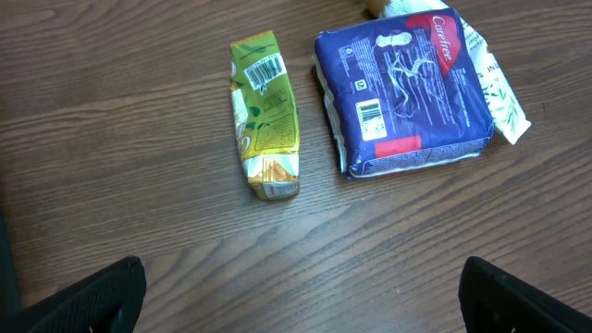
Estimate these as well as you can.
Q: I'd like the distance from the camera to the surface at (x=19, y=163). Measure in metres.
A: About 0.271 metres.
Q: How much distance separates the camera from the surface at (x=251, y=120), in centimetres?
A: About 25.5 centimetres.
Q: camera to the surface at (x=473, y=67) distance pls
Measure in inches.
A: About 9.7 inches.
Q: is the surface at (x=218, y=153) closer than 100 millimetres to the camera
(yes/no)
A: No.
